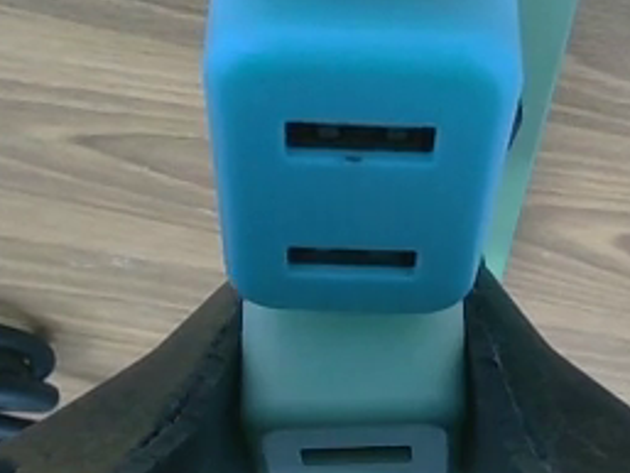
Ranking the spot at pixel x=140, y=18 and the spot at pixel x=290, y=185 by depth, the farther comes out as the spot at pixel x=140, y=18.
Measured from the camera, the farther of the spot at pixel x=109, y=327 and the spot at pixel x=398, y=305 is the spot at pixel x=109, y=327.
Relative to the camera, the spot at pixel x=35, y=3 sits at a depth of 18 centimetres.
